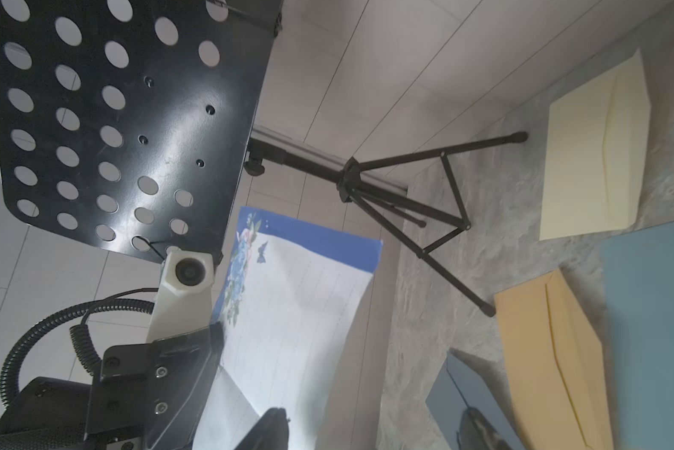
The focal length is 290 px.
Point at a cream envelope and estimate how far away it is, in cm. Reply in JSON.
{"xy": [594, 148], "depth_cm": 40.2}
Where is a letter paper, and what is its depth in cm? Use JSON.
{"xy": [301, 294], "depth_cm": 12.3}
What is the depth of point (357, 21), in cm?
44.3
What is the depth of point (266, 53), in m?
0.332
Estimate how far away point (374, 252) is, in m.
0.105
